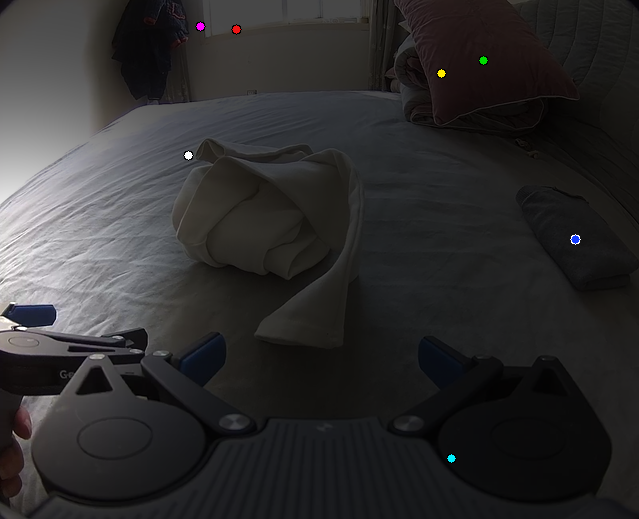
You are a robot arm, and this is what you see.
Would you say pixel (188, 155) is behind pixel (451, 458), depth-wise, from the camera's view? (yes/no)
Yes
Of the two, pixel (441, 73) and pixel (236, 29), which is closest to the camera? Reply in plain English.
Closer: pixel (441, 73)
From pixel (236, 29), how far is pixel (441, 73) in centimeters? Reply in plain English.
That's roughly 216.7cm.
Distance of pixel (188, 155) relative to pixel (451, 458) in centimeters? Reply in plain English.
About 72.3cm.
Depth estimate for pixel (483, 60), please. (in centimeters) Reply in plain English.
Depth: 49.8cm.
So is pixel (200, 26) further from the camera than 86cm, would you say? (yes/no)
Yes
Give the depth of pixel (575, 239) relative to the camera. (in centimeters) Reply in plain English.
Close to 28.8cm.
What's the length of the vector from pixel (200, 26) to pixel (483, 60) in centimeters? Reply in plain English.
Close to 242.7cm.
